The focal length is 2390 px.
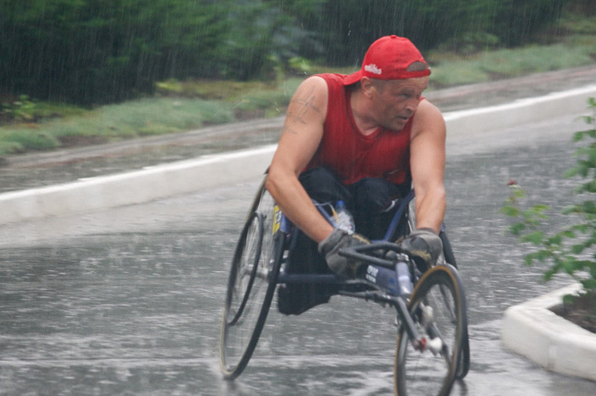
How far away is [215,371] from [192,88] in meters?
22.2

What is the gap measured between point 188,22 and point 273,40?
361cm

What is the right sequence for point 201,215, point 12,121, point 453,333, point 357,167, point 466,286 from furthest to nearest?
point 12,121 → point 201,215 → point 466,286 → point 357,167 → point 453,333

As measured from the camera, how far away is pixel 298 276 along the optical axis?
33.7 feet

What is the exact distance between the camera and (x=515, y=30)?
42380 mm

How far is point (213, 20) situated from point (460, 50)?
31.3 ft

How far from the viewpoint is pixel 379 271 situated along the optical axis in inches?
382

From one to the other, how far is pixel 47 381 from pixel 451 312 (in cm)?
247

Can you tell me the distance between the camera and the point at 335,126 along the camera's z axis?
1041 centimetres

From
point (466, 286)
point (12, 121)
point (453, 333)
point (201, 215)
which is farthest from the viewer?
point (12, 121)

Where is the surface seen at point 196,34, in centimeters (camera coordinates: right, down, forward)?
(-135, -217, 3182)

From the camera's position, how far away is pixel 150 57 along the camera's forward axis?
31121 mm

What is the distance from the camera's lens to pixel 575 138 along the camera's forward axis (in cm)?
1174

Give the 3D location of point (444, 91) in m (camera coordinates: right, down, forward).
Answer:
(1.96, -1.43, 32.17)

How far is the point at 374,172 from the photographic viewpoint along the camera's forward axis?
10546 millimetres

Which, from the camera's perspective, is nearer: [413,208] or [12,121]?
[413,208]

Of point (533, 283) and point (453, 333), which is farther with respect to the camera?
point (533, 283)

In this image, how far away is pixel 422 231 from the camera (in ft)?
31.0

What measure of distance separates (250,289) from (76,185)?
9266 mm

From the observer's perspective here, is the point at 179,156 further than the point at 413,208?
Yes

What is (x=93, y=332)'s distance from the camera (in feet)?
40.6

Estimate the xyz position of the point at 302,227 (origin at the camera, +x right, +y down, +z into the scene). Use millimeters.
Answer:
(19, 121, 9818)

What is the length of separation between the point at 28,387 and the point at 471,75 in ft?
79.9
